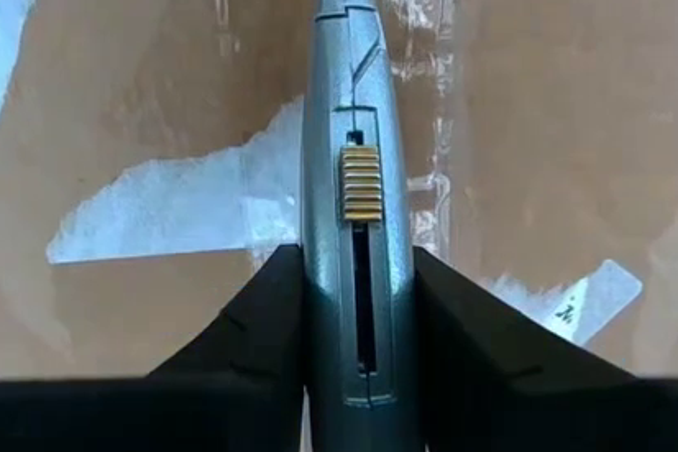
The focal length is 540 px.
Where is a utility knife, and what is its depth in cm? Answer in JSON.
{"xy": [357, 165], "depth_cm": 8.9}
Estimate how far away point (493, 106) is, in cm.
12.5
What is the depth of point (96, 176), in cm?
13.0
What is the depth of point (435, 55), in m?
0.121
